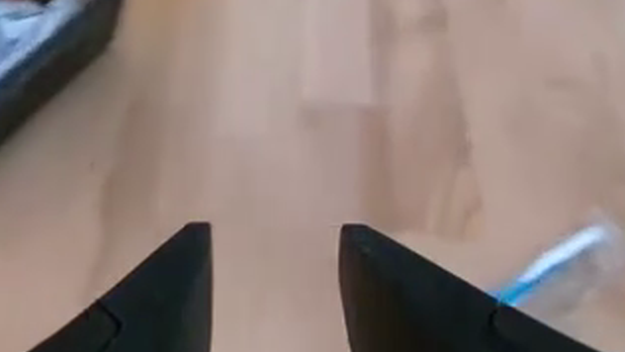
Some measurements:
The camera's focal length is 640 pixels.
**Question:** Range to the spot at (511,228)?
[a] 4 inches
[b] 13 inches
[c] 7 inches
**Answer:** b

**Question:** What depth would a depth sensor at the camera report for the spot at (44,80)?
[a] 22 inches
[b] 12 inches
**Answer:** b

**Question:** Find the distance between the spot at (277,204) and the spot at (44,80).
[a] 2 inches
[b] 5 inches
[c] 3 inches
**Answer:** b

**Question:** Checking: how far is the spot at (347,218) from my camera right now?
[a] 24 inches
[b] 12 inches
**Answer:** b

